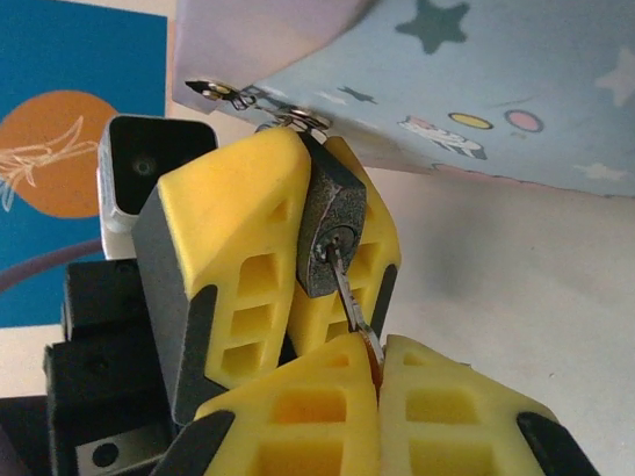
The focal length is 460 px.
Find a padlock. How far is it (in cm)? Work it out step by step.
Pixel: (331, 210)
Edges: (302, 215), (365, 215)
Span in the image = 365 - 302 = 63 px
Physical span ≈ 1.4 cm
Depth = focal length × physical span / span in the image = 460 × 1.4 / 63 = 10.2 cm
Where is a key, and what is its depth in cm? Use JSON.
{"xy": [344, 288], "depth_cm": 10.4}
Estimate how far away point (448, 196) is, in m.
0.198
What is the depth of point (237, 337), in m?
0.108
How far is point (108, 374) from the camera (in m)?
0.128
